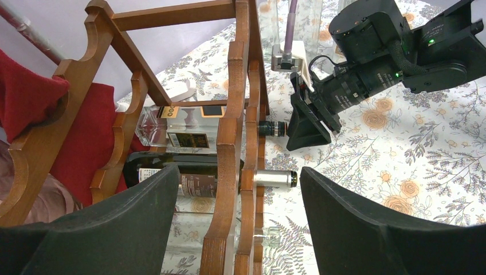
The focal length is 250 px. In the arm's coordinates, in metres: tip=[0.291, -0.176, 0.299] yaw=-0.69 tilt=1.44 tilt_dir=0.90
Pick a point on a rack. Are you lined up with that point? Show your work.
Rack: at (36, 146)
Where the gripper would land if lowered straight down: (273, 248)
Gap right in the picture ≈ -0.215 m
Gap up in the picture ≈ 0.061 m
Picture right, in the arm's axes = (cos(yaw), sin(yaw)) = (cos(-0.69), sin(-0.69)) = (0.771, -0.637)
Picture up, in the arm's axes = (-sin(yaw), cos(yaw)) = (0.637, 0.771)
Move = gap right * picture right + gap up * picture up = -0.215 * (0.771, -0.637) + 0.061 * (0.637, 0.771) = (-0.127, 0.184) m
Goal = tip + move = (0.291, -0.176) + (-0.127, 0.184) = (0.164, 0.008) m
Length of the move = sqrt((-0.127)^2 + 0.184^2) = 0.224 m
Lined up (within 0.02 m)? 0.224 >= 0.02, so no
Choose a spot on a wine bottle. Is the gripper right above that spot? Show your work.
Wine bottle: at (176, 127)
Where the gripper would land if lowered straight down: (273, 248)
Gap right in the picture ≈ -0.159 m
Gap up in the picture ≈ 0.198 m
Picture right, in the arm's axes = (cos(yaw), sin(yaw)) = (cos(-0.69), sin(-0.69)) = (0.771, -0.637)
Picture up, in the arm's axes = (-sin(yaw), cos(yaw)) = (0.637, 0.771)
Move = gap right * picture right + gap up * picture up = -0.159 * (0.771, -0.637) + 0.198 * (0.637, 0.771) = (0.004, 0.254) m
Goal = tip + move = (0.291, -0.176) + (0.004, 0.254) = (0.295, 0.078) m
Length of the move = sqrt(0.004^2 + 0.254^2) = 0.254 m
Lined up (within 0.02 m)? 0.254 >= 0.02, so no
